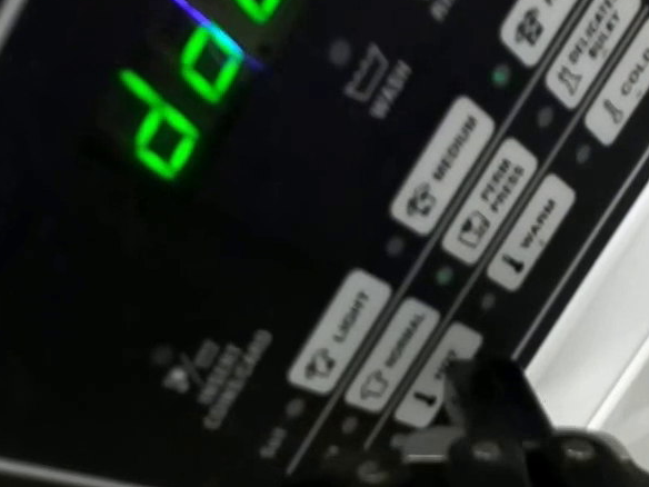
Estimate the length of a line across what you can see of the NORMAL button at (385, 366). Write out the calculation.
Actual span ≈ 2.4 cm
Edges: (359, 409), (425, 304)
Span in the image = √((425 - 359)² + (409 - 304)²) = 124 px
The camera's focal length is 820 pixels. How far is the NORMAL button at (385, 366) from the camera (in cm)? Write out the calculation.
Depth = focal length · actual span / span in the image = 820 · 2.4 / 124 = 15.9 cm
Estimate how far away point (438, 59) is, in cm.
13.2
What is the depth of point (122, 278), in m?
0.119
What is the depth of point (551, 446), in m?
0.130
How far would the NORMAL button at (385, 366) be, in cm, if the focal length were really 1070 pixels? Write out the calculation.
Depth = focal length · actual span / span in the image = 1070 · 2.4 / 124 = 20.7 cm
